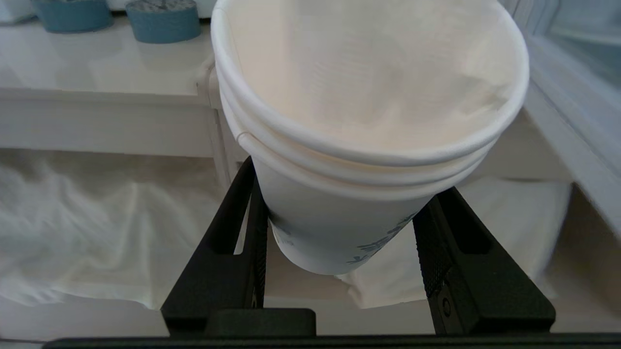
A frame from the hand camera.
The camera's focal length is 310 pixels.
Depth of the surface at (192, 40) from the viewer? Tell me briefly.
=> 564mm.
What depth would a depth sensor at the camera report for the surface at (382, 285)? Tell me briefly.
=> About 716mm.
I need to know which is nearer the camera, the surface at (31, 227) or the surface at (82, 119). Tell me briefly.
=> The surface at (82, 119) is in front.
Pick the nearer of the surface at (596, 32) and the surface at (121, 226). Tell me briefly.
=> The surface at (596, 32) is the nearer one.
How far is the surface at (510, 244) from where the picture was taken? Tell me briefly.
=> Around 699mm.
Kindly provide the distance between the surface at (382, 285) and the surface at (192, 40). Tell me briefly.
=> Close to 637mm.
